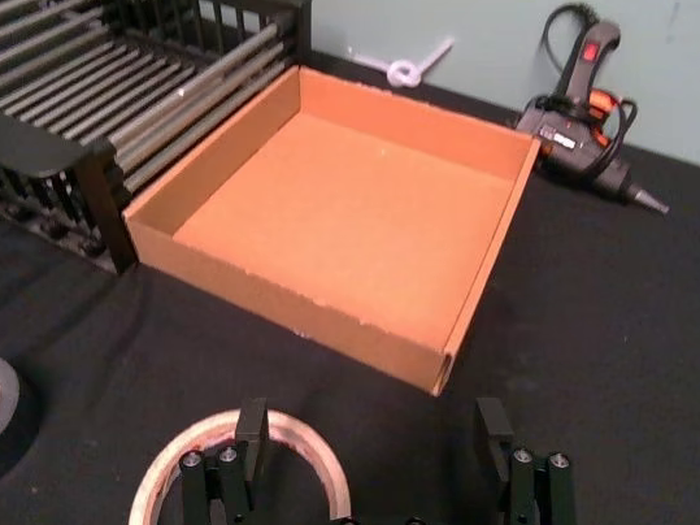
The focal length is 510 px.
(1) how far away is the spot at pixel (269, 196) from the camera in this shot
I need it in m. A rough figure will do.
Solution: 0.36 metres.
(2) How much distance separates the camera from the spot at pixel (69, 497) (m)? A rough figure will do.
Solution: 0.22 metres.
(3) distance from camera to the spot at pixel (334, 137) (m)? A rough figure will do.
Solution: 0.41 metres.
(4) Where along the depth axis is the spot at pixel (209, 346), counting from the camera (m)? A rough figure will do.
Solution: 0.28 metres.
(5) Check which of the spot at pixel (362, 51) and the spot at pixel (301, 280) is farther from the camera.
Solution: The spot at pixel (362, 51).
